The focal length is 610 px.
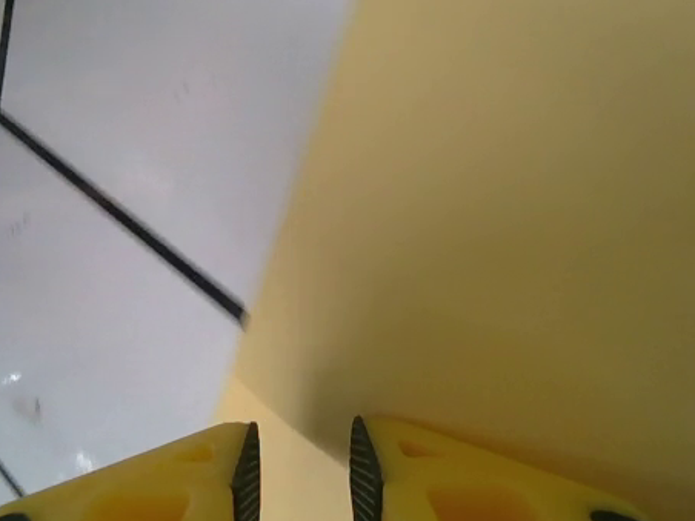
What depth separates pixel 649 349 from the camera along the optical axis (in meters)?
0.077

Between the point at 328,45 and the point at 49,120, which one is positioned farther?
the point at 49,120

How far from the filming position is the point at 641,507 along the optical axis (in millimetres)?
81

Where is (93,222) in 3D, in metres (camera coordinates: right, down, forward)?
(-0.056, -0.008, 0.128)

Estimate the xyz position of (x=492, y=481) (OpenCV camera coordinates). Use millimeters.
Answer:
(17, 25, 73)

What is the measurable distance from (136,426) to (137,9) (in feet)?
0.290

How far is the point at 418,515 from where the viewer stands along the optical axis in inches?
2.56

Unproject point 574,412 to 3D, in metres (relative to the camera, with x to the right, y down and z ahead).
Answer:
(0.029, 0.020, 0.083)

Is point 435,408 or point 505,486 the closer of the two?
point 505,486

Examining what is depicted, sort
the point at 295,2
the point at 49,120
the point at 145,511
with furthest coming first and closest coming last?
the point at 49,120
the point at 295,2
the point at 145,511

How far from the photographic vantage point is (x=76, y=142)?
126 mm

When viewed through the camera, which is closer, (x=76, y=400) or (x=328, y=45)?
(x=328, y=45)

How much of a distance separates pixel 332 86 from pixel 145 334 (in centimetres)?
6.8

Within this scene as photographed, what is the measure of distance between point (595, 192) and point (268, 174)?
50 millimetres

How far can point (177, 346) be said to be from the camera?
12.1cm

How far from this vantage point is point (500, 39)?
77 mm

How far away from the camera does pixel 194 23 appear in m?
0.102

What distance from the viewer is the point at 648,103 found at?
7.1 centimetres

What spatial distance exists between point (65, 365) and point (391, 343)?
0.091 metres

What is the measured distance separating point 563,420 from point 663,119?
40 millimetres

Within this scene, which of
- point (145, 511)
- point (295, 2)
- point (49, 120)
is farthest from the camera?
point (49, 120)

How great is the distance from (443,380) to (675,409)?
1.15 inches

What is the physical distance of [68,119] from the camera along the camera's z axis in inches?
4.94
